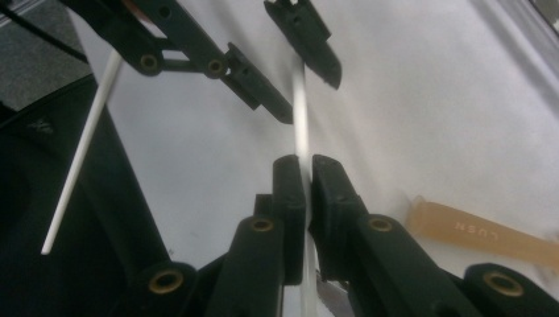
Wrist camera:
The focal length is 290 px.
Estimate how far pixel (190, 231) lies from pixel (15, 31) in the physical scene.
123.4 centimeters
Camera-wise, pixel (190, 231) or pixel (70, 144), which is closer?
pixel (190, 231)
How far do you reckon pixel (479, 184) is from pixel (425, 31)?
9.2 centimeters
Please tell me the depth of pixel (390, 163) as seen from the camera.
15.8 centimeters
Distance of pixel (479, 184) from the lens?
15.1 centimeters
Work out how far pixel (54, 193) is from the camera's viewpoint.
21.7 centimeters
